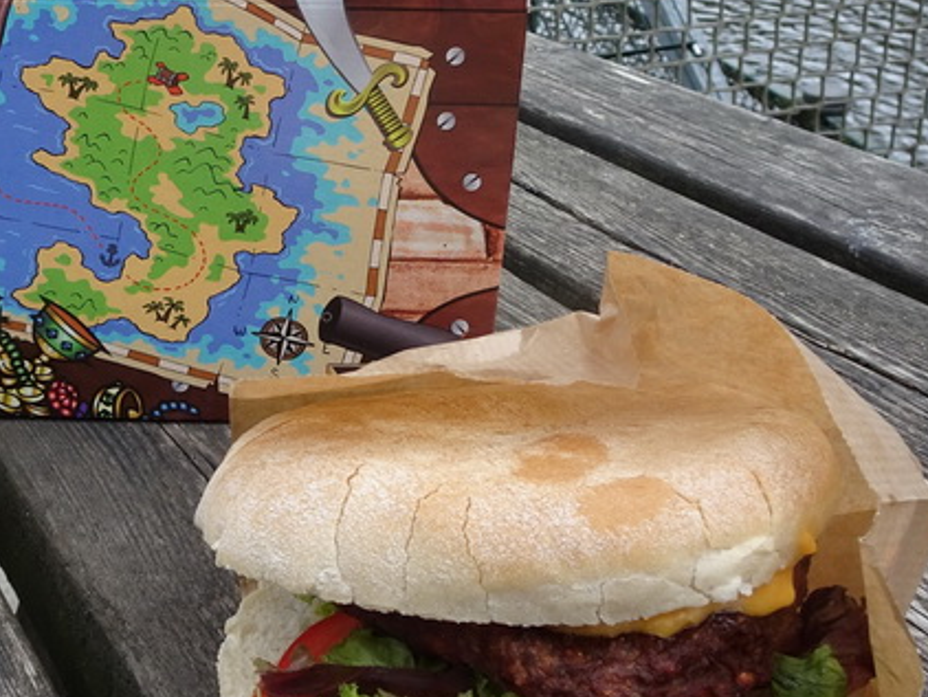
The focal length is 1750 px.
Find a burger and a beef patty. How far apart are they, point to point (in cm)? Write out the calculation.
Burger: at (535, 640), depth ≈ 34.8 cm
Beef patty: at (632, 658), depth ≈ 34.5 cm
Offset in the image plane ≈ 1.9 cm
Depth offset = 34.8 − 34.5 = 0.3 cm
Distance = √(offset in the image plane² + depth offset²) = √(1.9² + 0.3²) = 1.9 cm
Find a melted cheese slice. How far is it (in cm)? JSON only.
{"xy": [700, 614], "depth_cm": 33.9}
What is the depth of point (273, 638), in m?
0.38
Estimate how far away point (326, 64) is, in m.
0.45
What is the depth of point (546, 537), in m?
0.32
